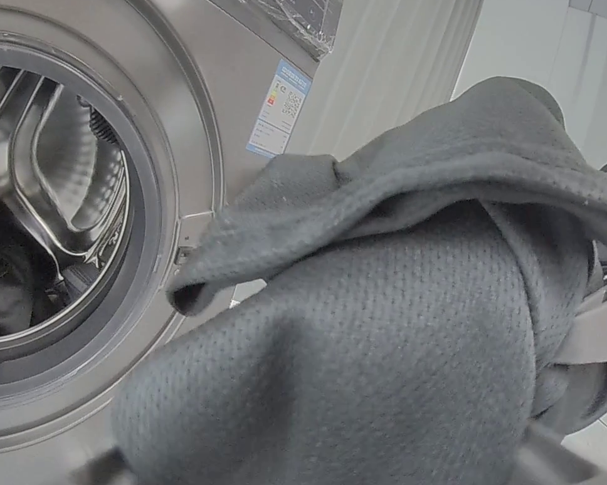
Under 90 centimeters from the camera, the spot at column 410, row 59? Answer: No.
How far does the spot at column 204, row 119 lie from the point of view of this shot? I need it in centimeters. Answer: Approx. 29.8 centimeters.
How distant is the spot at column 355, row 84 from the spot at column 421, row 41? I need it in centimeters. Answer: Approx. 65.5 centimeters.
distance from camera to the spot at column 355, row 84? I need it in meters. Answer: Approx. 1.195 meters.
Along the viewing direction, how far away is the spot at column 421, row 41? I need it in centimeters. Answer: Approx. 146.1 centimeters.
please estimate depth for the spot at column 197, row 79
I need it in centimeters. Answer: Approx. 27.1 centimeters.
